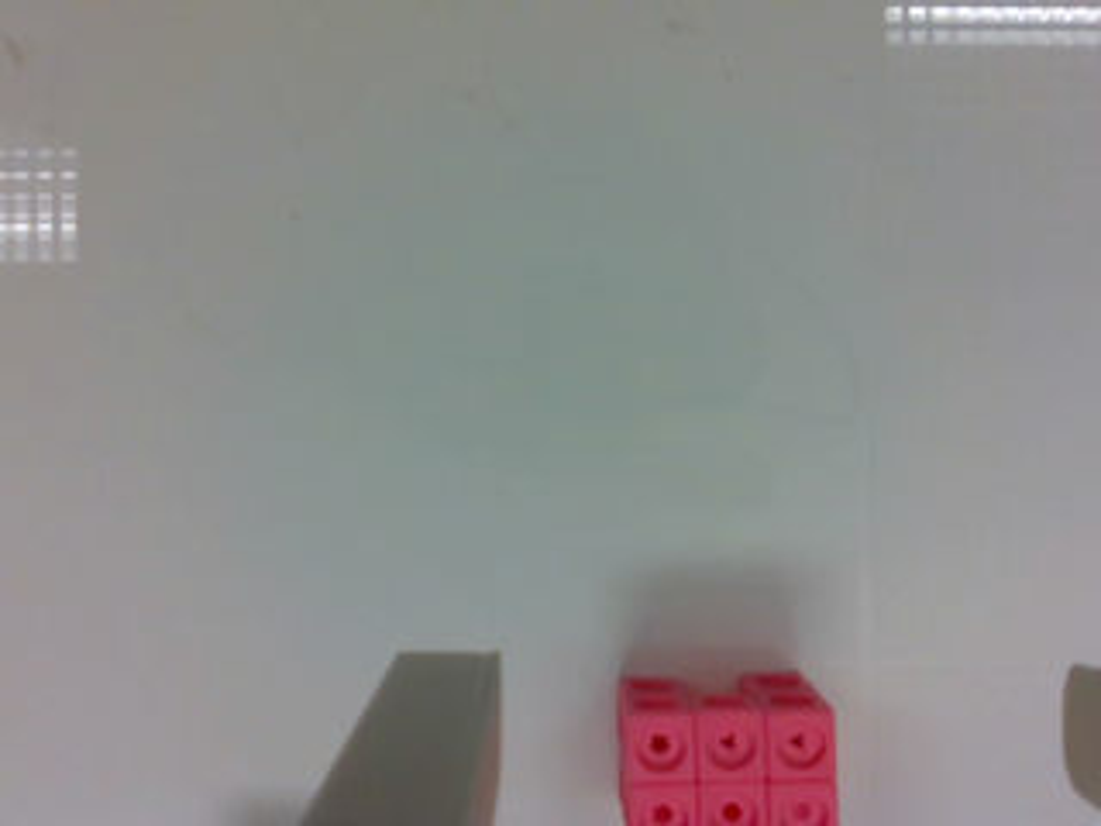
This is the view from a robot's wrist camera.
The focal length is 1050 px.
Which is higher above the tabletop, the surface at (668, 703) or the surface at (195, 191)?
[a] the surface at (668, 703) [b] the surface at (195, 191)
[a] the surface at (668, 703)
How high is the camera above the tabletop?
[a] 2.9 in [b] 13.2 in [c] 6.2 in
[b] 13.2 in
